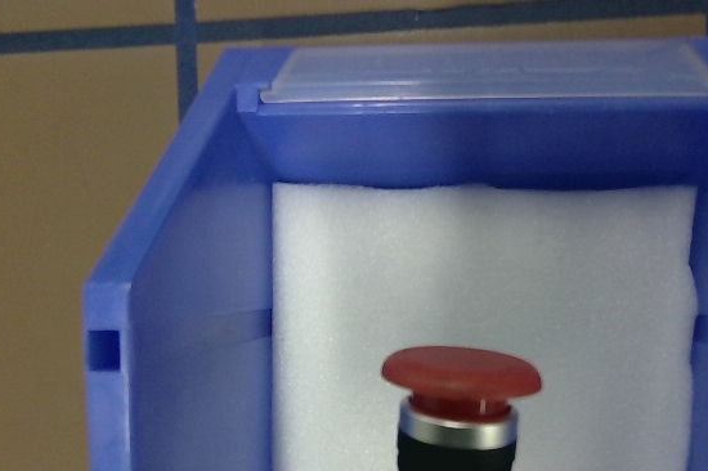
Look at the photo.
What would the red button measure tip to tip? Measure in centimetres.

4.0 cm

